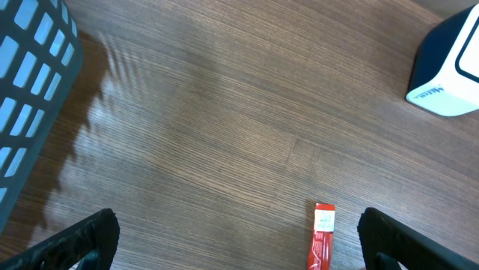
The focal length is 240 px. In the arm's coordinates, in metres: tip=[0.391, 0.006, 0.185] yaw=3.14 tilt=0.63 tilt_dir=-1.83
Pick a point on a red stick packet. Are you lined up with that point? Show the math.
Red stick packet: pixel (322, 243)
Going straight down, the gripper lands at: (207, 188)
Gap right in the image ≈ 0.144 m
Gap up in the image ≈ -0.069 m
Image right, in the arm's axes = (cos(yaw), sin(yaw)) = (cos(3.14), sin(3.14)) = (-1.000, 0.002)
Image up, in the arm's axes = (-sin(yaw), cos(yaw)) = (-0.002, -1.000)
Move = gap right × image right + gap up × image up = 0.144 × (-1.000, 0.002) + (-0.069) × (-0.002, -1.000) = (-0.144, 0.069) m
New position = tip + move = (0.391, 0.006) + (-0.144, 0.069) = (0.247, 0.075) m
Distance to move = √((-0.144)² + 0.069²) = 0.160 m
Lined up (within 0.02 m)? 0.160 ≥ 0.02, so no
